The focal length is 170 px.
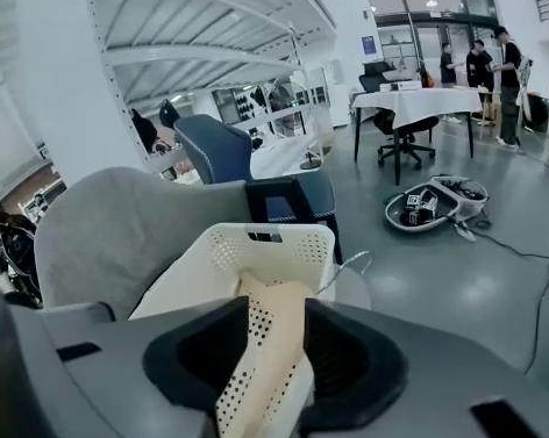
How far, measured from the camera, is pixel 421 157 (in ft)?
4.80

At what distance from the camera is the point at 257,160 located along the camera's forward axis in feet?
5.41

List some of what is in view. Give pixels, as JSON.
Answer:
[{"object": "folded cream panel", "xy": [255, 387]}]

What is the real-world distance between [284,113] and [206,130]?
0.90 meters

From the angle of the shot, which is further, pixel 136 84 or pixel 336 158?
pixel 336 158

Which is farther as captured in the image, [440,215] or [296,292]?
[440,215]

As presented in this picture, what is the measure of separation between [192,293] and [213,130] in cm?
62.9

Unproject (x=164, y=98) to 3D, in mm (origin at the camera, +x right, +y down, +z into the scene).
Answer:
(-783, -848, 980)

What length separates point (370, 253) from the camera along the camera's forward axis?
87.2cm

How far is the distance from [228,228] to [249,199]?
7.8 cm

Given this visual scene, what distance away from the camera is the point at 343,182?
1.57m

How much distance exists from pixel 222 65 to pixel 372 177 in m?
1.50

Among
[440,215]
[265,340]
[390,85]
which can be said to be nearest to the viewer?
[265,340]

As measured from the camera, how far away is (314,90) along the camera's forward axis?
3.61 m

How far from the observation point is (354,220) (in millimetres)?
1124

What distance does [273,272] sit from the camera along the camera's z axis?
343 mm

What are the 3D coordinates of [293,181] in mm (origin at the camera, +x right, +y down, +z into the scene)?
(33, -64, 297)

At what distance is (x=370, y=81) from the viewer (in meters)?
1.37
